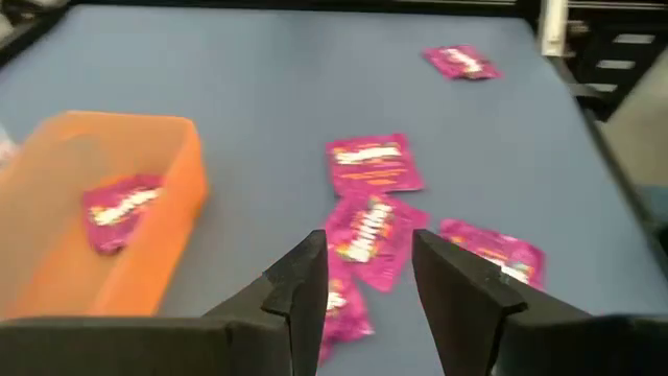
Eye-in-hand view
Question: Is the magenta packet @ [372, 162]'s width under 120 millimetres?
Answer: Yes.

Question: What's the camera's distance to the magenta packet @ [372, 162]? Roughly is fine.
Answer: 324 millimetres, roughly.

